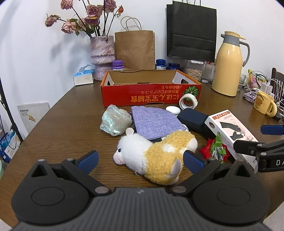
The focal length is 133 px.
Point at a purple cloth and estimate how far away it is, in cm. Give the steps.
Pixel: (154, 122)
Edges: (134, 124), (177, 118)
Apparent size = √((177 - 134)² + (124 - 118)²) = 43 px
Physical size ≈ 9.8 cm
Distance = focal length × physical size / apparent size = 133 × 9.8 / 43 = 30.3 cm
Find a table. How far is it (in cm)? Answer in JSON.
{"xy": [67, 135], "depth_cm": 28.7}
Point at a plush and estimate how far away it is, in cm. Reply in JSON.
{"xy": [156, 156], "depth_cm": 17.2}
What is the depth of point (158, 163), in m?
0.165
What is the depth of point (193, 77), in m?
0.674
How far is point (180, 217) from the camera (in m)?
0.040
